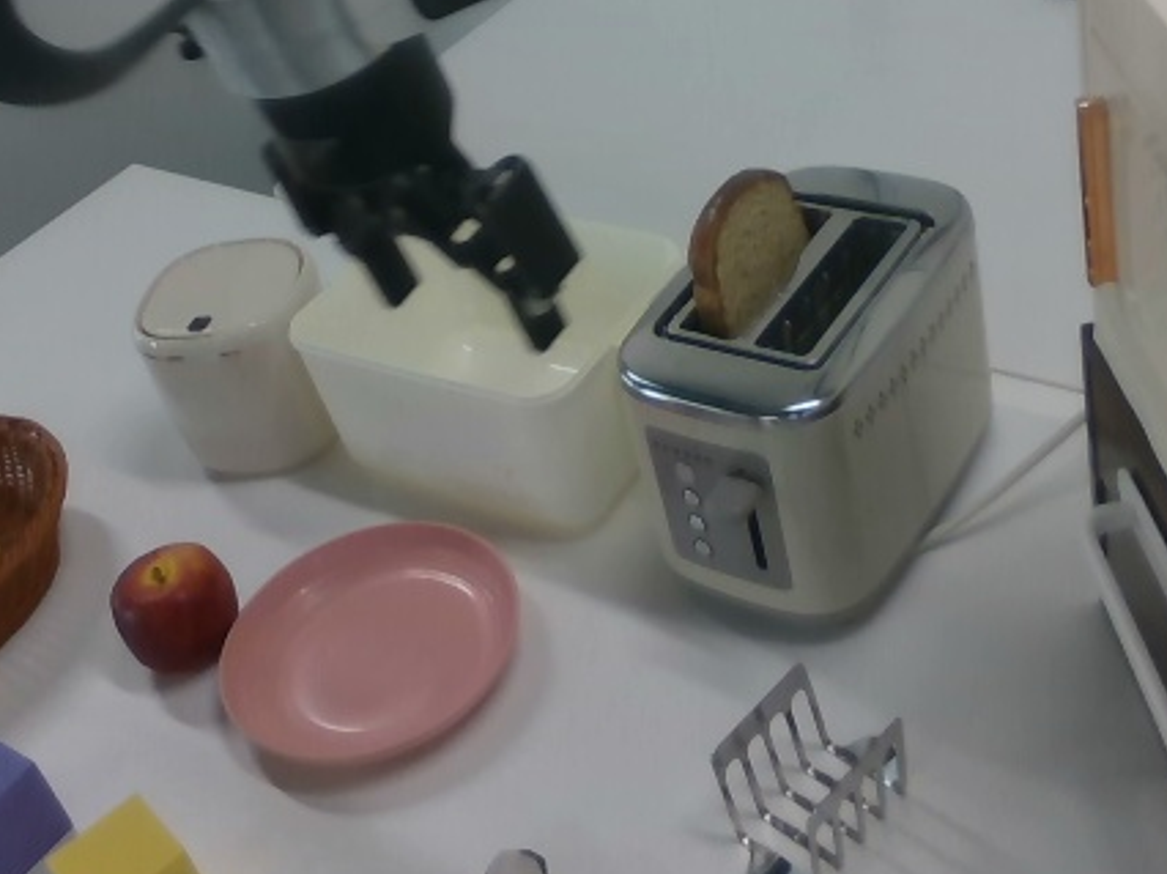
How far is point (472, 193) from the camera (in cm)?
67.6
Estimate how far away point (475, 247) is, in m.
0.698
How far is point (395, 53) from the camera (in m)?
0.650
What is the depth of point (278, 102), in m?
0.653
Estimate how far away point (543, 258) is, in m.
0.695
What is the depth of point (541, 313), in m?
0.714
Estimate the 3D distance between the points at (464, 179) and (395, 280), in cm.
12.5
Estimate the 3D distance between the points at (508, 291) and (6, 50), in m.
0.247
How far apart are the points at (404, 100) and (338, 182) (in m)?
0.044
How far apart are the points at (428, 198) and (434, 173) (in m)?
0.015
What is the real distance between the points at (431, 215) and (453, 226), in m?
0.011
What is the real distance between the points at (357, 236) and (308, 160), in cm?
8.1
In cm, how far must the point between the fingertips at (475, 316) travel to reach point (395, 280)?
4.6
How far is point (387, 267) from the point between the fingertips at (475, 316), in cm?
4.9
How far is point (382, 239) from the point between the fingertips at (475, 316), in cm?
5.7
